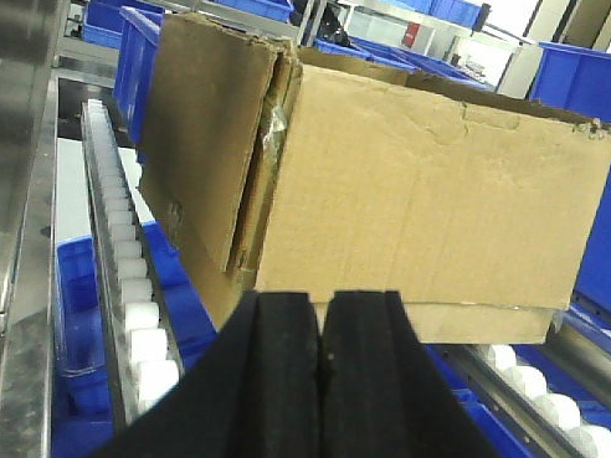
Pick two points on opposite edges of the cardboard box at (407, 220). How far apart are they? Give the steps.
Real span ≈ 43.3 cm
Endpoints: (144, 153), (579, 265)
Apparent span = √((579 − 144)² + (265 − 153)²) = 449 px
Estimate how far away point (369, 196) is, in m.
0.416
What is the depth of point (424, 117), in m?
0.418
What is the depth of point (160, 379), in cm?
37.9
